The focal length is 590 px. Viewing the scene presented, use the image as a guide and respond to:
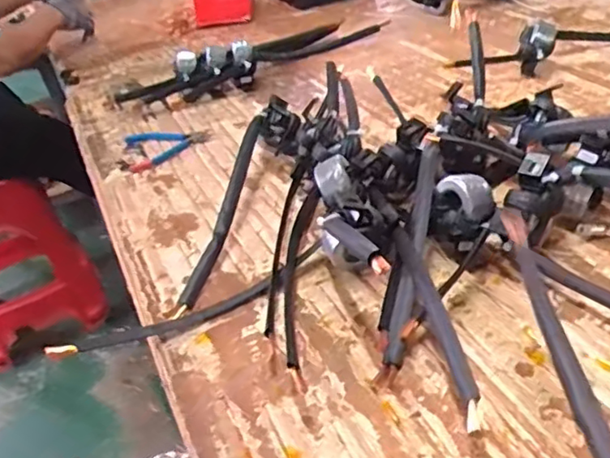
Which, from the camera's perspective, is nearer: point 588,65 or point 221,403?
point 221,403

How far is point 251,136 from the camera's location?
0.823 m

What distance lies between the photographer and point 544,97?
74.3 cm

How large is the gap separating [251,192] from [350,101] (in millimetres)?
191

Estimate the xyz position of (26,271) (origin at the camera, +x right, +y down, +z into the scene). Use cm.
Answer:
(-90.3, 13.8, 190.4)

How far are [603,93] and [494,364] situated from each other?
1.991 feet

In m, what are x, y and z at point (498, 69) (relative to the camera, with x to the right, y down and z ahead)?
(0.339, -0.279, 1.024)

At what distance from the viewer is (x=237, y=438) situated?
0.502 metres

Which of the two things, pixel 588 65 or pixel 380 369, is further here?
pixel 588 65

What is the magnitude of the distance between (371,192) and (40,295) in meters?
1.294

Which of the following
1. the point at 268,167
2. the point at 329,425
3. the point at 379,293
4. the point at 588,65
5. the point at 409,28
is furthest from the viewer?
the point at 409,28

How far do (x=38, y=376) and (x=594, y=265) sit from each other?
1495 mm

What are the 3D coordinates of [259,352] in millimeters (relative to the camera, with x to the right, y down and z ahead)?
(-44, 120, 570)

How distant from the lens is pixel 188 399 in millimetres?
541

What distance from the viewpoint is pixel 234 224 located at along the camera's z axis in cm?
75.1

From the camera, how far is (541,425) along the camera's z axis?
47.4cm

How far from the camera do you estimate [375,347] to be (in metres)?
0.561

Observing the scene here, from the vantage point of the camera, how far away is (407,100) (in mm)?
998

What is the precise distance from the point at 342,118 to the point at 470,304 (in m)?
0.329

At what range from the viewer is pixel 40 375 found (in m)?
1.622

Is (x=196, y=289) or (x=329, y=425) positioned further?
(x=196, y=289)

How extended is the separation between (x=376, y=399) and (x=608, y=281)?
10.86 inches

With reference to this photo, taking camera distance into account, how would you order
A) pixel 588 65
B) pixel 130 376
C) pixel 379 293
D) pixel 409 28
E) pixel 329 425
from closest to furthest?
pixel 329 425 < pixel 379 293 < pixel 588 65 < pixel 409 28 < pixel 130 376
